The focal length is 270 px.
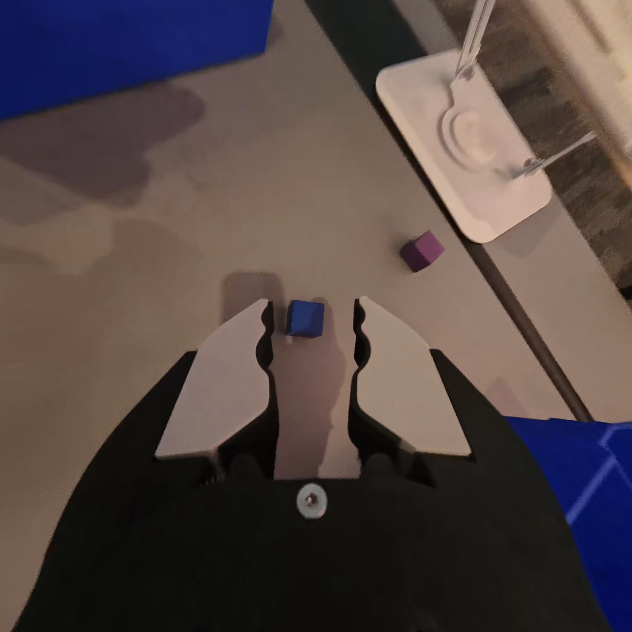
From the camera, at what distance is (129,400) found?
7.24 inches

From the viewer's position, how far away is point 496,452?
6.2cm

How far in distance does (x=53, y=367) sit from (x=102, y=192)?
13.3cm

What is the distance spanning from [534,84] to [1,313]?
2524 mm

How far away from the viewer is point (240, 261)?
0.726 feet

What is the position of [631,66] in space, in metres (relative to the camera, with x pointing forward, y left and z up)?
(0.154, -0.184, 0.145)

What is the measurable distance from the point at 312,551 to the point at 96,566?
37 mm

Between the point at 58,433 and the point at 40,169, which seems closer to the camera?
the point at 58,433

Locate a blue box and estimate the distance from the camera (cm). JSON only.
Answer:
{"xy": [119, 44], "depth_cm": 19.4}

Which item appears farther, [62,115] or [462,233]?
[462,233]

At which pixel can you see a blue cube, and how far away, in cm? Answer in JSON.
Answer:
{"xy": [305, 323], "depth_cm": 20.2}

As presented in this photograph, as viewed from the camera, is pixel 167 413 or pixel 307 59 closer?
pixel 167 413

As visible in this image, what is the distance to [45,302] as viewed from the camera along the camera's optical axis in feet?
0.59

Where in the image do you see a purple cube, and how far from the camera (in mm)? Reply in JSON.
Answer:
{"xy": [422, 251], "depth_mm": 242}

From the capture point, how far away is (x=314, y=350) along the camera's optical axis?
225 mm

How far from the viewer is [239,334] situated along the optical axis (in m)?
0.10

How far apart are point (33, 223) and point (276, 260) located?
0.17 m

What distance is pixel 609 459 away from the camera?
15.5 cm

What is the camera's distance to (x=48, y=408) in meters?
0.17

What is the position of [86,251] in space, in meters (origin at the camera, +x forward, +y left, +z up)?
(0.193, 0.167, 0.047)

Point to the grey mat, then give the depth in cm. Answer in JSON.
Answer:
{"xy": [239, 205], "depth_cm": 23.0}
